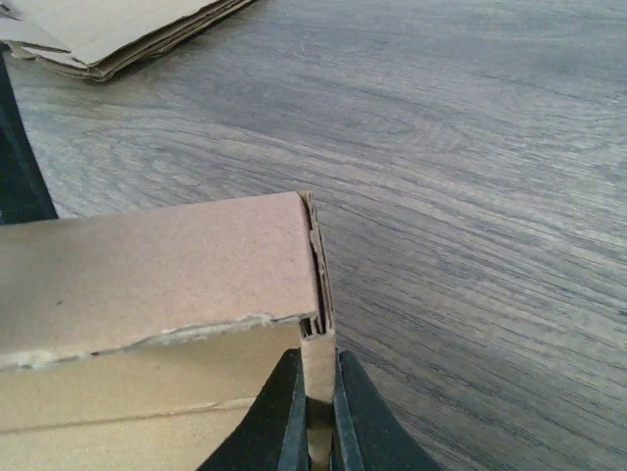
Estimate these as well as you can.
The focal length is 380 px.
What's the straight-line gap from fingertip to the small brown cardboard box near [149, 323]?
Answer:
4.3 centimeters
